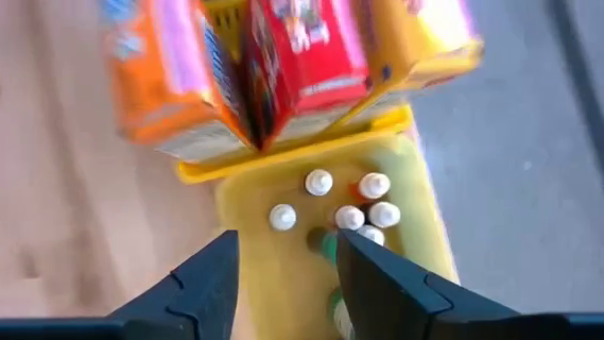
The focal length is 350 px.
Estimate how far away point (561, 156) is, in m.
1.04
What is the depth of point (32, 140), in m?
0.26
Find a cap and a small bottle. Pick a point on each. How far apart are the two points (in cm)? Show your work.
Cap: at (281, 216), depth ≈ 24.0 cm
Small bottle: at (320, 179), depth ≈ 22.9 cm
Offset in the image plane ≈ 3.5 cm
Depth offset = 24.0 - 22.9 = 1.1 cm
Total distance = √(offset in the image plane² + depth offset²) = √(3.5² + 1.1²) = 3.7 cm
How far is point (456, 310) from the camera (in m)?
0.06
